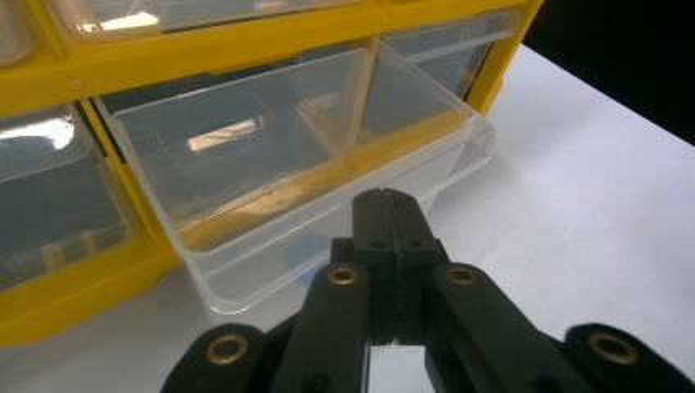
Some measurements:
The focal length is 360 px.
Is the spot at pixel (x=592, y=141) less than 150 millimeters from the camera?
no
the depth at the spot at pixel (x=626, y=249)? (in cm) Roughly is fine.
approximately 25 centimeters
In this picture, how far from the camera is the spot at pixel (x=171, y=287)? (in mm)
approximately 181 millimeters
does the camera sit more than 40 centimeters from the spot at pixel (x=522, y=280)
no
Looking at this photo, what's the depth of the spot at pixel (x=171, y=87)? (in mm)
approximately 133 millimeters
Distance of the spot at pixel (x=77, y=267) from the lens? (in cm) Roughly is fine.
approximately 16 centimeters
